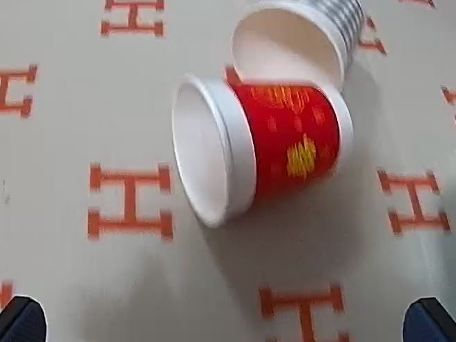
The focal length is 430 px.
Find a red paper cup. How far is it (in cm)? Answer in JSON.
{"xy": [250, 144], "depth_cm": 18.6}
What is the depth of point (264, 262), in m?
0.226
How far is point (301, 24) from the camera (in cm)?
22.2
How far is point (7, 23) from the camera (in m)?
0.288
